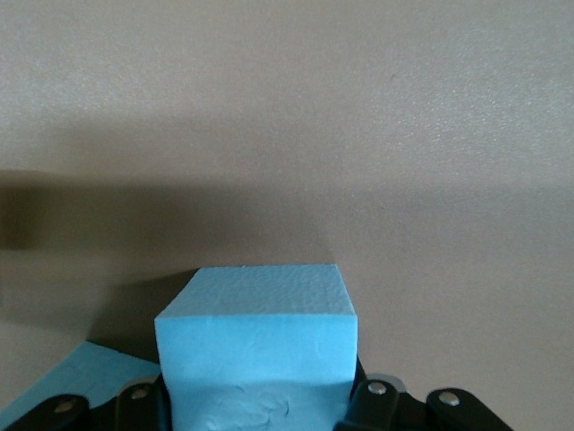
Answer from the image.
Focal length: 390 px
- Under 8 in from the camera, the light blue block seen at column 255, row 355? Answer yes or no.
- Yes.
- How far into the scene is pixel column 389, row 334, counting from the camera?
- Roughly 6.8 in.
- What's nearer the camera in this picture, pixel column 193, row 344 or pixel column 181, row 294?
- The nearer one is pixel column 193, row 344.
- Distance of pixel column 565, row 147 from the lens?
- Its depth is about 6.3 in.
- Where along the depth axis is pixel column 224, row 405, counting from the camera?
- The depth is 4.3 in.
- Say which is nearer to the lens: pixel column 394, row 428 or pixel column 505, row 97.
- The closer one is pixel column 394, row 428.
